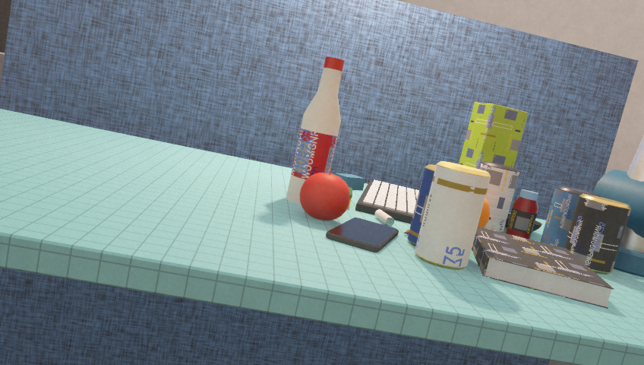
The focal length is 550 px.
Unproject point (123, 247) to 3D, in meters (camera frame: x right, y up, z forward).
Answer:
(-0.175, -0.057, 0.480)

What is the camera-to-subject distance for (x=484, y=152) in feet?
3.33

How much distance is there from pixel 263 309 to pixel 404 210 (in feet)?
1.55

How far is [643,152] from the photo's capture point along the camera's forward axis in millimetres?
917

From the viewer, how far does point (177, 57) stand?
1.34m

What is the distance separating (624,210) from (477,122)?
0.32 metres

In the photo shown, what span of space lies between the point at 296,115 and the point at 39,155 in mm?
710

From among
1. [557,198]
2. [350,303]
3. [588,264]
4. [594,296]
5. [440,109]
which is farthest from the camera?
[440,109]

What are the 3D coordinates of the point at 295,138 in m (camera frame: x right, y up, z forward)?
(-0.069, 0.112, 1.404)

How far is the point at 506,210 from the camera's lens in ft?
3.12

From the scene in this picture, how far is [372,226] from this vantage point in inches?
30.00

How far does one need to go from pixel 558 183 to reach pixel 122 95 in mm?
1167

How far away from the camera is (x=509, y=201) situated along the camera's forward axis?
37.40 inches

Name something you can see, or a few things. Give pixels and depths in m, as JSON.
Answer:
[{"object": "battery", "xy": [384, 217], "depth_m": 0.840}, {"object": "bottle", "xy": [317, 130], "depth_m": 0.836}, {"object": "phone", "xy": [363, 234], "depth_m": 0.702}, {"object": "can", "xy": [452, 215], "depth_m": 0.643}]

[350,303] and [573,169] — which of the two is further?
[573,169]

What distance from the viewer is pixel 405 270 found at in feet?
2.00

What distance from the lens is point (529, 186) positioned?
4.875 feet

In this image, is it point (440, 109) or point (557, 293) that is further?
point (440, 109)
